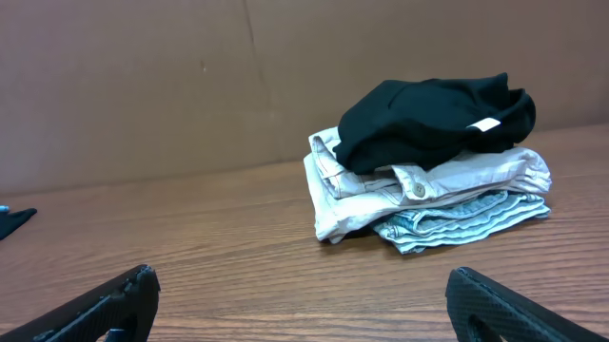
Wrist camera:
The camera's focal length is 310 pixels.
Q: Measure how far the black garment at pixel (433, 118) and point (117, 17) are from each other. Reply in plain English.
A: It's about 21.3 in.
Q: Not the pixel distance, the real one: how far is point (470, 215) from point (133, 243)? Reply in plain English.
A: That's roughly 18.7 in.
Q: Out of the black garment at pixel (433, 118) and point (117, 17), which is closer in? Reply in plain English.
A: Looks like the black garment at pixel (433, 118).
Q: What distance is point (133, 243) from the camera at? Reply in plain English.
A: Estimated at 18.7 in.
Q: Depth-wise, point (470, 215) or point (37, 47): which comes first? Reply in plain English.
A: Point (470, 215) is nearer the lens.
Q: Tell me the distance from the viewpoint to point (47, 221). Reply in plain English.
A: Approximately 23.7 in.
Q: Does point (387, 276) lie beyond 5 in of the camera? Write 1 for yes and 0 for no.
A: 1
